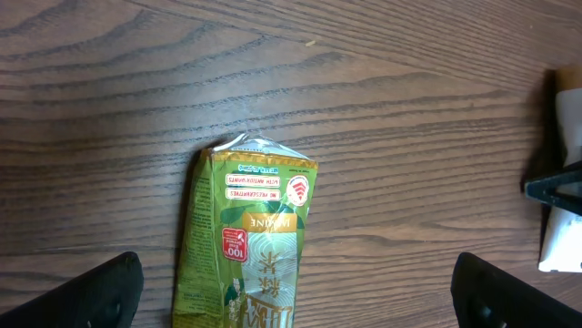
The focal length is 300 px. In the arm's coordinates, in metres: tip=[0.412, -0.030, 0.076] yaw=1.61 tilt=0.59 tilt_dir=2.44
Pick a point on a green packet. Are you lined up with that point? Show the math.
Green packet: at (253, 182)
Spot straight below the gripper: (254, 238)
Error right in the picture ~ 0.000 m
Error up in the picture ~ 0.025 m
Picture right, in the arm's axes = (cos(yaw), sin(yaw)) = (cos(1.61), sin(1.61)) = (-0.039, 0.999)
Picture up, in the arm's axes = (-sin(yaw), cos(yaw)) = (-0.999, -0.039)
Move = error right * picture right + error up * picture up = 0.000 * (-0.039, 0.999) + 0.025 * (-0.999, -0.039) = (-0.025, -0.001) m
Target = tip + move = (0.412, -0.030) + (-0.025, -0.001) = (0.387, -0.031) m
Length of the move = sqrt((-0.025)**2 + (-0.001)**2) = 0.025 m
Lined up (within 0.02 m)? 0.025 >= 0.02, so no
